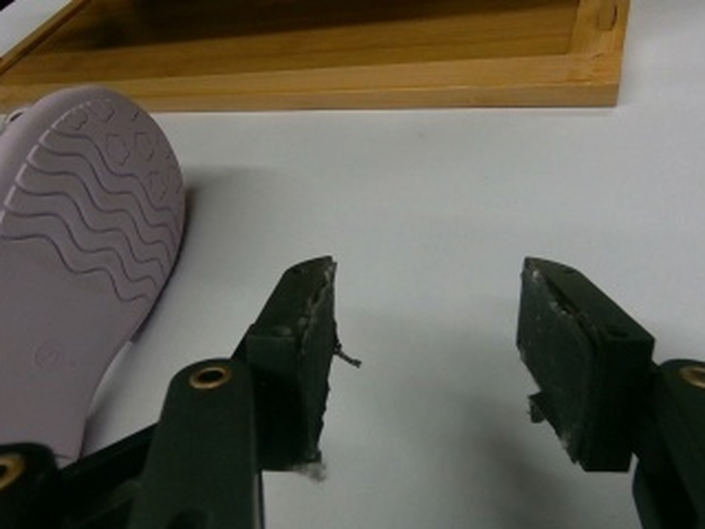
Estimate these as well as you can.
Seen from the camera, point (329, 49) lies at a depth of 0.253 meters.
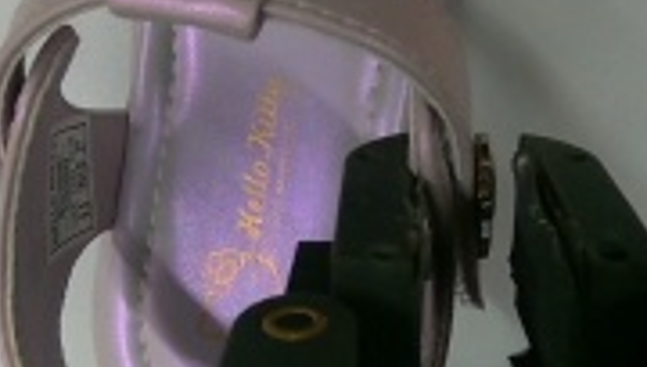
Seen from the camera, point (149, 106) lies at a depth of 0.130 meters.
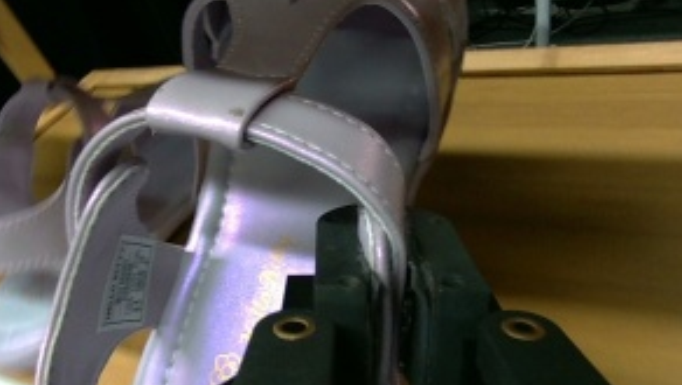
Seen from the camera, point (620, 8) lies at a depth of 1.919 meters.
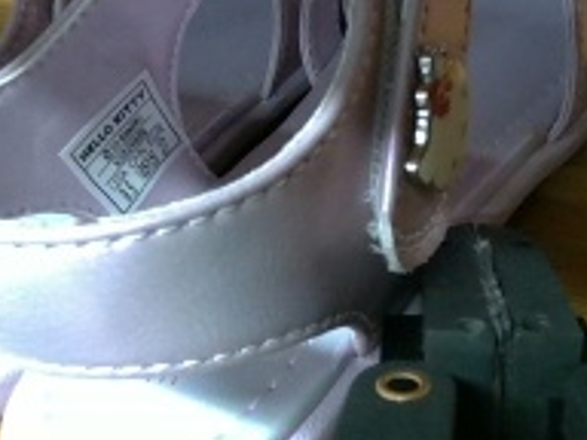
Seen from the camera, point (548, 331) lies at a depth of 0.068 meters.
